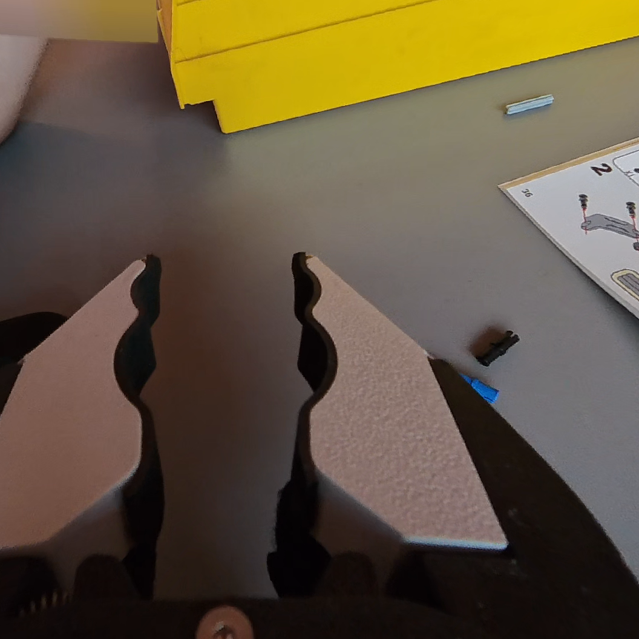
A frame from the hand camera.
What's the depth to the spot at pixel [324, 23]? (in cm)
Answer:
I'd estimate 22.4 cm.
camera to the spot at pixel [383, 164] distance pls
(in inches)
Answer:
About 9.8 in from the camera.
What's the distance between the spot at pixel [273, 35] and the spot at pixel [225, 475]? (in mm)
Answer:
Estimated: 194 mm.
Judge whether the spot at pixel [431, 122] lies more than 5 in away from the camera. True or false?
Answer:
True
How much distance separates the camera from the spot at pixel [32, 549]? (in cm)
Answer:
Estimated at 5.8 cm.
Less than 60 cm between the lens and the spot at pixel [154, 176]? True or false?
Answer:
True
